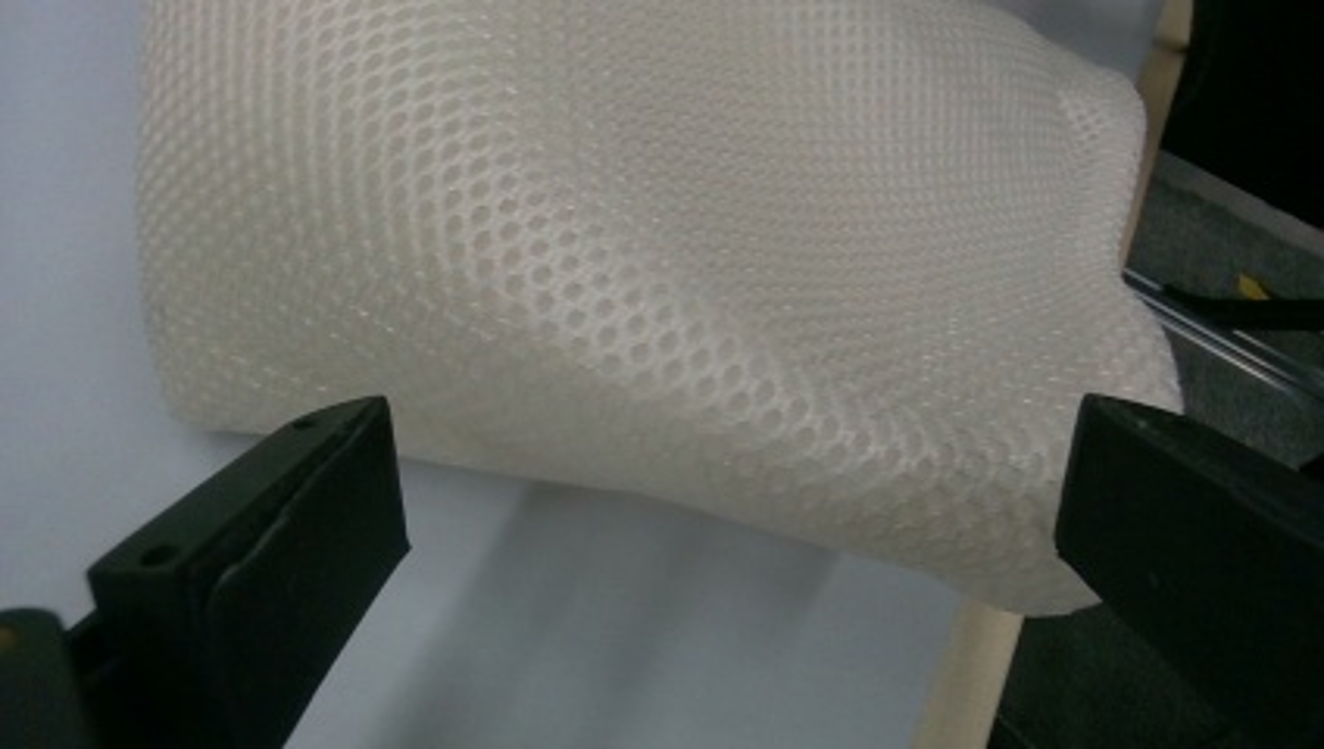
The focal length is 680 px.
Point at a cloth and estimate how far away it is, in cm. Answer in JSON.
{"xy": [657, 266], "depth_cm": 11.7}
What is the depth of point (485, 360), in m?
0.112
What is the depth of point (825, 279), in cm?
14.7
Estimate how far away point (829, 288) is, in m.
0.146
